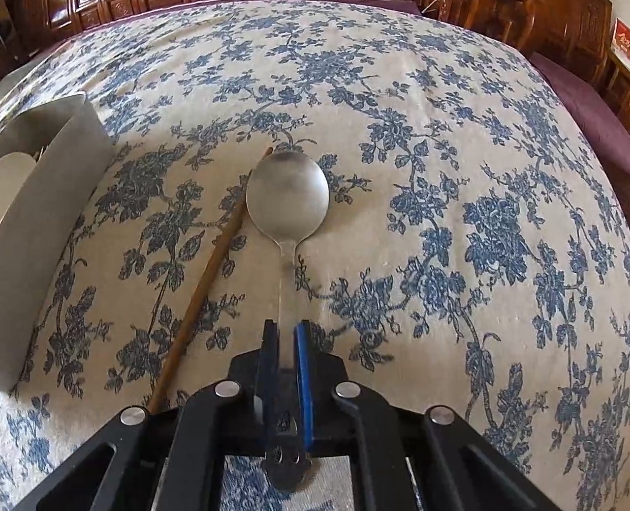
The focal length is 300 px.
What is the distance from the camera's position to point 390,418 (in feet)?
0.22

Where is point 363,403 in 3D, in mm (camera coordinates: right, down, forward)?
(13, 38, 72)

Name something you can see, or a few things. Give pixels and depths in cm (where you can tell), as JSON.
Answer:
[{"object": "chopstick", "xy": [209, 269], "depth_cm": 14.0}, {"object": "tray", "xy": [22, 240]}]

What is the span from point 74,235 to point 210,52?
0.819ft

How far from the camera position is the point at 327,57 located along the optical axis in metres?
0.26

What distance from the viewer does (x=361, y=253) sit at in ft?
0.50

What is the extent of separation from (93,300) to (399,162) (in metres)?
0.20

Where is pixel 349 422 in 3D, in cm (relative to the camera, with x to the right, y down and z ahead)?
(1.0, 4.3, 7.0)

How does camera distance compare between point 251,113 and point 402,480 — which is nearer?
point 402,480

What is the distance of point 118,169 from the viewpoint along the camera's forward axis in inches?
7.01

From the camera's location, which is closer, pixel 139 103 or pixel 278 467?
pixel 278 467

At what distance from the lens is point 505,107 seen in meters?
0.24

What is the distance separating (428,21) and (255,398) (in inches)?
21.97

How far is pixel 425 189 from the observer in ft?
0.57

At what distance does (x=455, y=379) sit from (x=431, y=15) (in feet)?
3.25

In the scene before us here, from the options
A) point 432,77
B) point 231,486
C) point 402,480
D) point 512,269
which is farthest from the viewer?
point 432,77

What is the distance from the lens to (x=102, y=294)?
0.13 meters

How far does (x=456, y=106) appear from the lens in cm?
22.7
